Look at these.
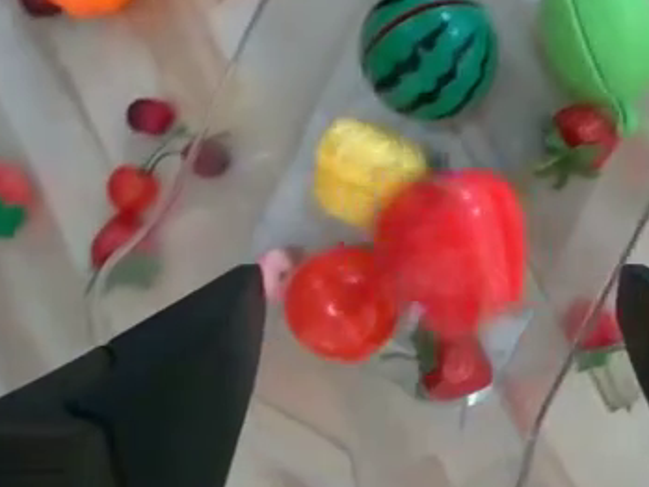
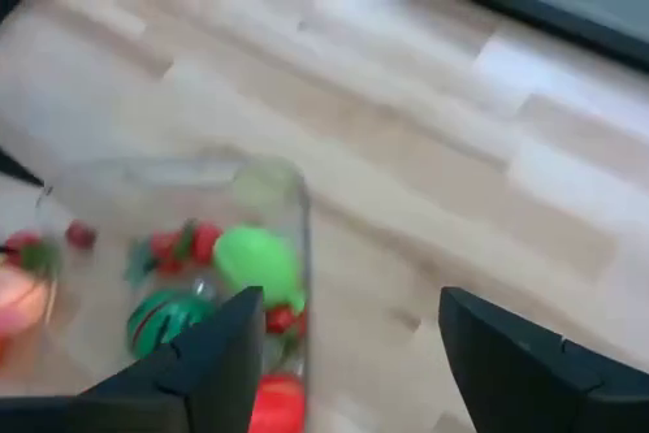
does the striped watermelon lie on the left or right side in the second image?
Left.
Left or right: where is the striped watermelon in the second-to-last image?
Right.
